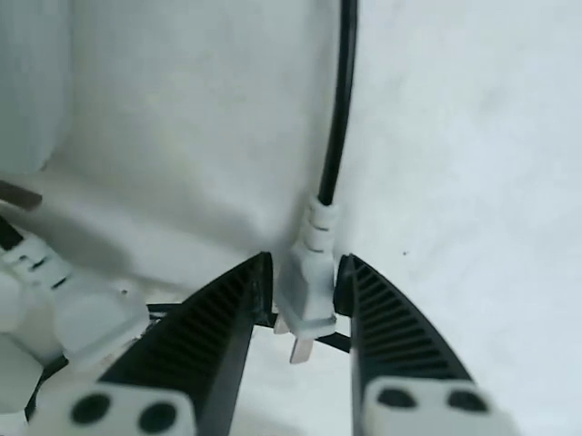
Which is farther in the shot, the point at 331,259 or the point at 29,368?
the point at 29,368

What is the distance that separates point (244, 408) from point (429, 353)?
0.140 meters

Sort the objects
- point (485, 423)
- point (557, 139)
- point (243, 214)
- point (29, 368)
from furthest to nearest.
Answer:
1. point (29, 368)
2. point (243, 214)
3. point (557, 139)
4. point (485, 423)

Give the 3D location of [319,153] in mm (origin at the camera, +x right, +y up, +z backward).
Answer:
(8, 14, -103)

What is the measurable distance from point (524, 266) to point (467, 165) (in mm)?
45

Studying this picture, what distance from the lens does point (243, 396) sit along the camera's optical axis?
193mm

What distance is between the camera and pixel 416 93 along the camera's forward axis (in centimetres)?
9.1

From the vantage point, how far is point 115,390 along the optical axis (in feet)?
0.246

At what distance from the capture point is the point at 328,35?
0.084 metres

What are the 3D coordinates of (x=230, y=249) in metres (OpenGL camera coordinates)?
(-0.017, -0.012, -0.127)

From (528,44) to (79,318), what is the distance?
12.6 cm

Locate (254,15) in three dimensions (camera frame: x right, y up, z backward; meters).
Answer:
(-0.006, 0.039, -0.082)

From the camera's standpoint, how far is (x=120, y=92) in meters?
0.094

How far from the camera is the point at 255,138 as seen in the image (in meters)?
0.101

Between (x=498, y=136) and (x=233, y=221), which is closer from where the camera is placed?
(x=498, y=136)

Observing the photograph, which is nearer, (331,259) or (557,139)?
(557,139)

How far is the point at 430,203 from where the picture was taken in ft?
0.367

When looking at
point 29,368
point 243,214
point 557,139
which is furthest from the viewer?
point 29,368

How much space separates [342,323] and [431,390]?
0.236ft

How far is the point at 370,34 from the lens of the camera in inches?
3.28

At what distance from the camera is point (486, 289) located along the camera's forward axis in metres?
0.134

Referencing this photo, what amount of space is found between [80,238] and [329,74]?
0.090 m

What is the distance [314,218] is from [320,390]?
10.9 centimetres
